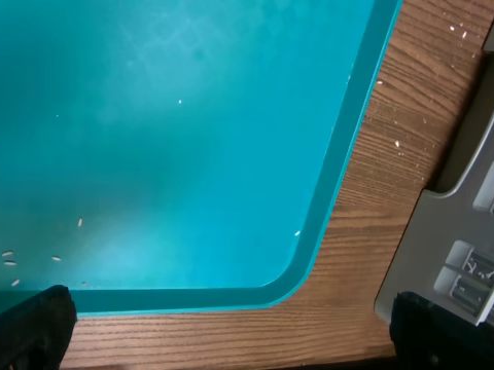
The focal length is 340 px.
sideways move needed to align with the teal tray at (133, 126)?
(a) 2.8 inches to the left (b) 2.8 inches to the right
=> a
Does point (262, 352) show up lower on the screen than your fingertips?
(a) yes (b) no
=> a
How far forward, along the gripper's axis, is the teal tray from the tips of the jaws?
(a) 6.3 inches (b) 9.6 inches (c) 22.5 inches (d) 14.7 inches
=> a
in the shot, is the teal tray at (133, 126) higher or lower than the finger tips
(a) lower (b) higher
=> b
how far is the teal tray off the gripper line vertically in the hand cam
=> 0.2 inches up.
